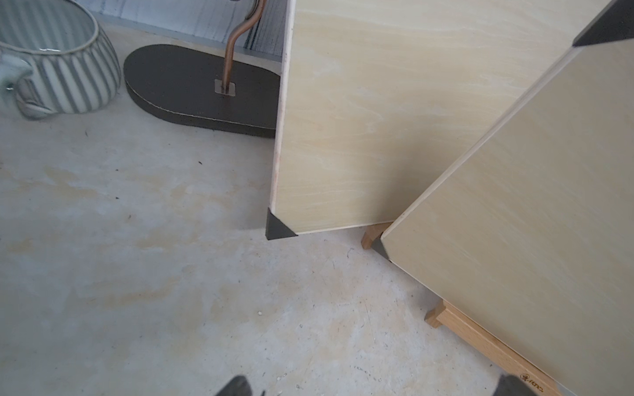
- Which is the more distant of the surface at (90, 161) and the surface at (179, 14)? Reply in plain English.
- In this photo, of the surface at (90, 161) and the surface at (179, 14), the more distant one is the surface at (179, 14).
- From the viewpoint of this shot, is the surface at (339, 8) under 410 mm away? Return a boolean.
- True
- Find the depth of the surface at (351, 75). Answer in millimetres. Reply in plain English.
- The z-distance from the camera to the surface at (351, 75) is 222 mm.
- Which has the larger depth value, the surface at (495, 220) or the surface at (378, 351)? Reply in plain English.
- Comparing the surface at (378, 351) and the surface at (495, 220), the more distant object is the surface at (378, 351).
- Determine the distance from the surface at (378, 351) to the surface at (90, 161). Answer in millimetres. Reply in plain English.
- Straight-line distance, the surface at (378, 351) to the surface at (90, 161): 358 mm.
